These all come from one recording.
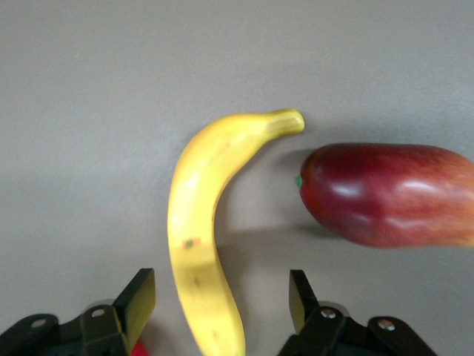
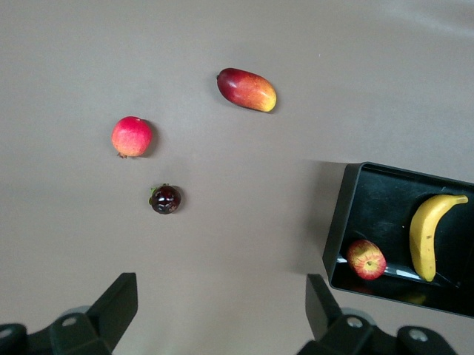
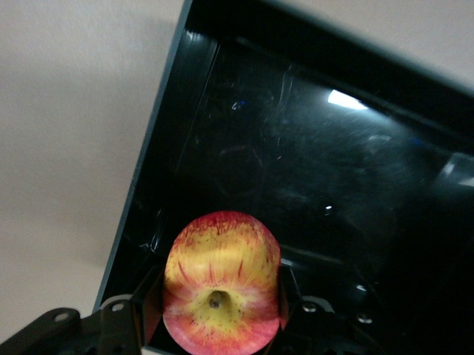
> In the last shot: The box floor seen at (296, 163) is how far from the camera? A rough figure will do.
The depth is 27 cm.
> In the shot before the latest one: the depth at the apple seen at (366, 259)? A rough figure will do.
It's about 55 cm away.
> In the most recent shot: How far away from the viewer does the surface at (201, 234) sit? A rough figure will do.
15 cm or so.
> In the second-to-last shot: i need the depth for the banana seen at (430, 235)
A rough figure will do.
Depth: 56 cm.
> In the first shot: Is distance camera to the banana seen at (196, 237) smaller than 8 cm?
No.
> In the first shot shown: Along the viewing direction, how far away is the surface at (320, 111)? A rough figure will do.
Approximately 21 cm.
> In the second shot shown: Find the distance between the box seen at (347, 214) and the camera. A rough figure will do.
The camera is 52 cm from the box seen at (347, 214).
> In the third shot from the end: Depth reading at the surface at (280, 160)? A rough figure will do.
21 cm.
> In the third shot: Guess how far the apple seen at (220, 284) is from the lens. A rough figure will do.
Maybe 14 cm.
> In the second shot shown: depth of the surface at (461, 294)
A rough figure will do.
Depth: 60 cm.
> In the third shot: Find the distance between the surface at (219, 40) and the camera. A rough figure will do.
24 cm from the camera.
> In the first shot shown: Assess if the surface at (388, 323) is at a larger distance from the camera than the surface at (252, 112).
No.
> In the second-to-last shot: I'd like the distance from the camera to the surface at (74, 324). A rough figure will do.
Somewhere near 10 cm.
